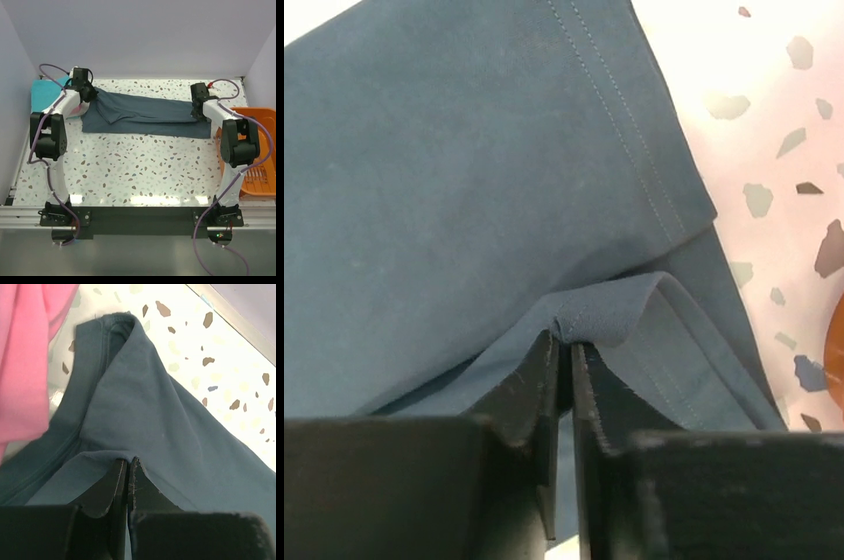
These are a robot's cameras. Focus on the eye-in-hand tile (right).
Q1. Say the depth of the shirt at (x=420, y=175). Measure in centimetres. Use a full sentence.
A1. The distance between the lens and the shirt at (x=420, y=175) is 17.1 cm.

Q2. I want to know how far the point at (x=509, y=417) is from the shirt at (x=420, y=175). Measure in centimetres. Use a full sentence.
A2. The distance from the point at (x=509, y=417) to the shirt at (x=420, y=175) is 11.9 cm.

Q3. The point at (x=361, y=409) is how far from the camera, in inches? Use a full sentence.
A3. The point at (x=361, y=409) lies at roughly 7.5 in from the camera.

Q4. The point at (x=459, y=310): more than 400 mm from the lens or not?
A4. no

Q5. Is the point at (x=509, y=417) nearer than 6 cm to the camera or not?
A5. no

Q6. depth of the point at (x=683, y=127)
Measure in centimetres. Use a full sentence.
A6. The camera sees the point at (x=683, y=127) at a depth of 16.9 cm.

